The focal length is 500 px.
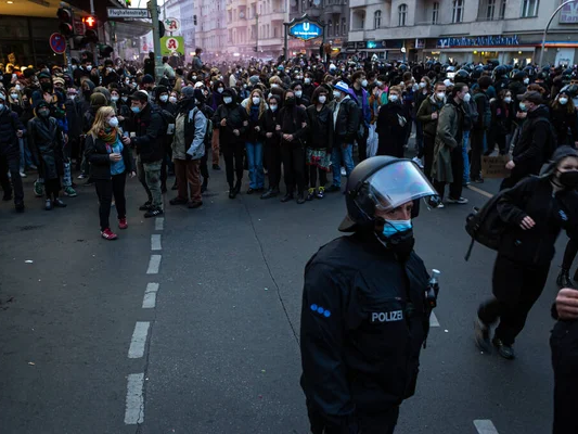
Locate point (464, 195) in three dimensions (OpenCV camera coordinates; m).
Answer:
(3.33, -0.40, 9.50)

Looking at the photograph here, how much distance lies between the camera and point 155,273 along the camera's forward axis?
5.97 meters

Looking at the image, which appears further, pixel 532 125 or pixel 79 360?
pixel 532 125

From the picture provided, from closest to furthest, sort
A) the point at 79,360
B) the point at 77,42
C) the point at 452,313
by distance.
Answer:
the point at 79,360 < the point at 452,313 < the point at 77,42

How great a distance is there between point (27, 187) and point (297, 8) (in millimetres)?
64829

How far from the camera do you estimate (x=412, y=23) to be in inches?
1922

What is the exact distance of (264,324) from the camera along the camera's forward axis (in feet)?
15.7

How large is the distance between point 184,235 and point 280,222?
5.06 ft

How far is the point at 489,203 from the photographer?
13.1 ft

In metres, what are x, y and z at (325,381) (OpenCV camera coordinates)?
(0.15, 0.67, 2.02)

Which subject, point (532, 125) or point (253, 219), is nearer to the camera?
point (532, 125)

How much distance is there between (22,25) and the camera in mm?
29366

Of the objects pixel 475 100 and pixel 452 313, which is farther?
pixel 475 100

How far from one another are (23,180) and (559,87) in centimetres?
1329

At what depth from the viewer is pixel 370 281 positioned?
2061 mm

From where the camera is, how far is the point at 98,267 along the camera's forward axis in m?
6.16

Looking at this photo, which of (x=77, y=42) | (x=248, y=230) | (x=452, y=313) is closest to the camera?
(x=452, y=313)

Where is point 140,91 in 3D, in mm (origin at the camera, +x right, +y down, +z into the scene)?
(-2413, -2033, 7983)

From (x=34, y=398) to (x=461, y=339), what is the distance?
143 inches

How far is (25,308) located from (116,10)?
1121 centimetres

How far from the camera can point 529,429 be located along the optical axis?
3443 millimetres

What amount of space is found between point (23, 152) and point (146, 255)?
610 centimetres

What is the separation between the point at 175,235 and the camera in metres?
7.34
